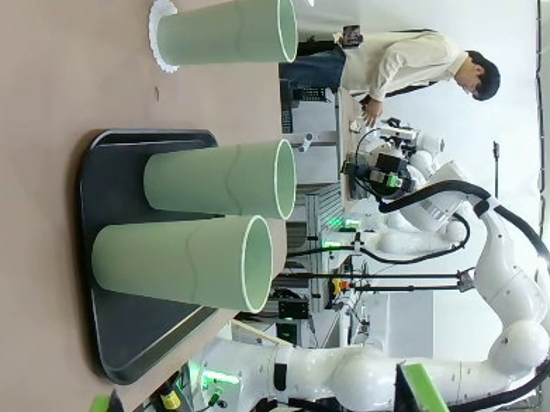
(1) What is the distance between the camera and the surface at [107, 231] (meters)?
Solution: 0.463 meters
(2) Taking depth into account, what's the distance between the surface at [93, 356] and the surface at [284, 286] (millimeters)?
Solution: 2090 millimeters
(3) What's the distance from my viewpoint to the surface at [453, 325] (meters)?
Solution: 3.419 meters
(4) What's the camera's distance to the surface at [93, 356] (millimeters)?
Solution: 474 millimeters
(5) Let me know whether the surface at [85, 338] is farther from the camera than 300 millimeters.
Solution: yes
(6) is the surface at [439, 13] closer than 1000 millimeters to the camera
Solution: no
